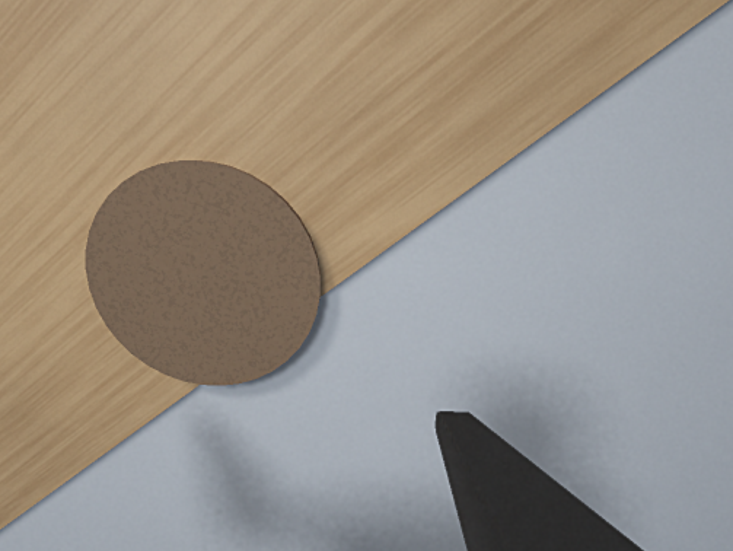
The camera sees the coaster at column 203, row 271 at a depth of 0.136 metres.
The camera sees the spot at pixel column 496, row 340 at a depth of 0.154 metres.
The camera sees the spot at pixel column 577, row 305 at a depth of 0.151 metres.
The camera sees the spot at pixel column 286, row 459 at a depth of 0.168 metres.
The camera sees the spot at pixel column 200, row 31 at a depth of 0.118 metres.
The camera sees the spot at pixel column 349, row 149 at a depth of 0.130 metres.
